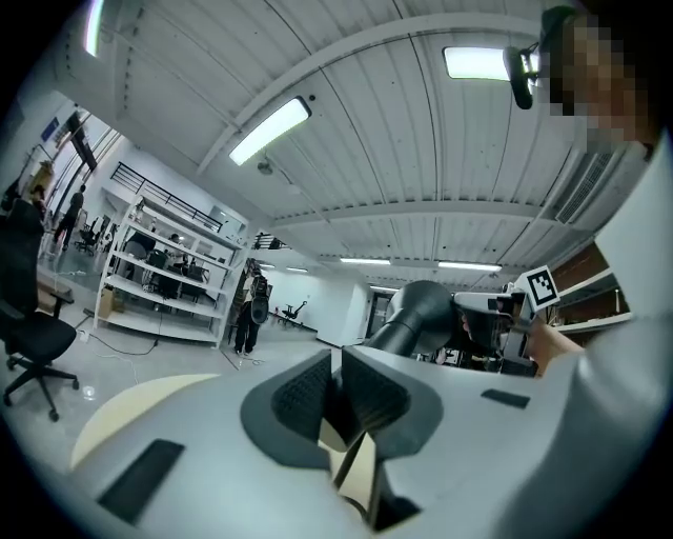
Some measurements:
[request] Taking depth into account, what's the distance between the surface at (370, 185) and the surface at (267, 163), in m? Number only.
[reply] 1.37
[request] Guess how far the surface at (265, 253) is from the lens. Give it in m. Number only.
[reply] 5.94
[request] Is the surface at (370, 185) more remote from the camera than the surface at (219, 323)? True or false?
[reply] false
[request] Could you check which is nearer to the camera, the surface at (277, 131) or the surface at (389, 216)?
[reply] surface at (277, 131)
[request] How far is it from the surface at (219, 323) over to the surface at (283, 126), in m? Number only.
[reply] 3.10
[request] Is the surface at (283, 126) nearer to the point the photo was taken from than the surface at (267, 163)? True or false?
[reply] true
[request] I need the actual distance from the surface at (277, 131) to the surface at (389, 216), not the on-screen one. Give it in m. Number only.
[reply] 1.80
